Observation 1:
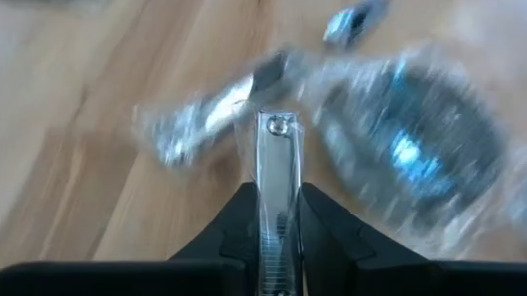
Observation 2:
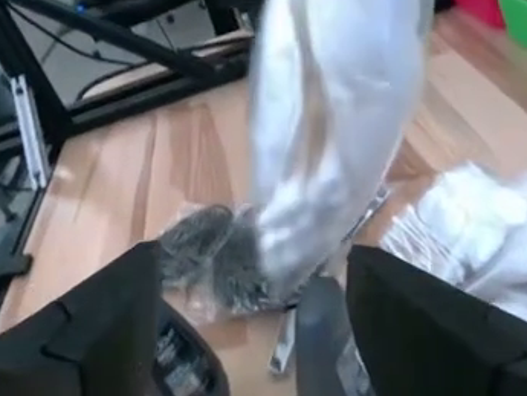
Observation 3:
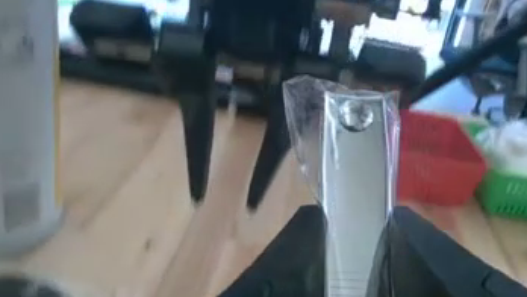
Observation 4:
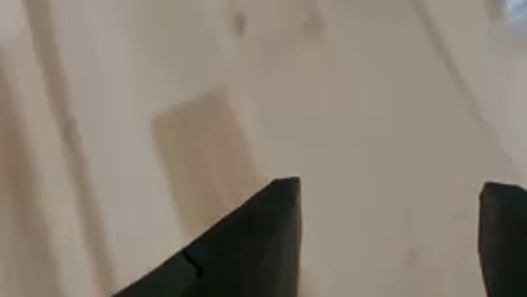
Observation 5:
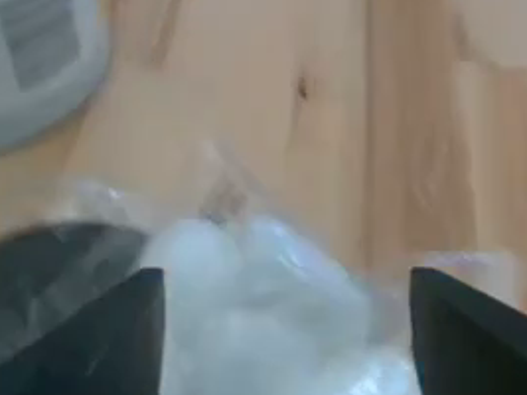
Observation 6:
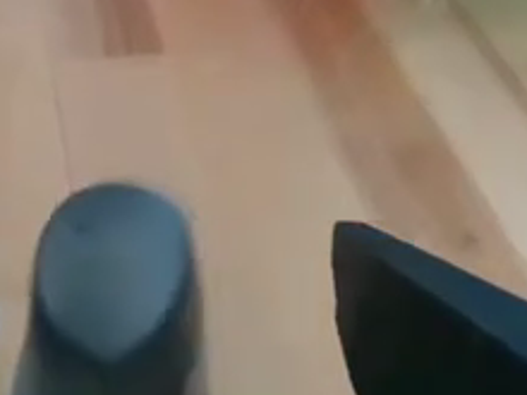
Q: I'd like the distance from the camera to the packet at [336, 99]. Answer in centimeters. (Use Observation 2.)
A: I'd say 10.1 centimeters.
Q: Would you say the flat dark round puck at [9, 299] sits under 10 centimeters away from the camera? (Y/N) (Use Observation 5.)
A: N
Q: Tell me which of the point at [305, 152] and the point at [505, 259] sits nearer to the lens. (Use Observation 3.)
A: It looks like the point at [305, 152] is nearer.
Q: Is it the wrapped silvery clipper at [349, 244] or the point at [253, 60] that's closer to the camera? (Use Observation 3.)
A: The wrapped silvery clipper at [349, 244] is in front.
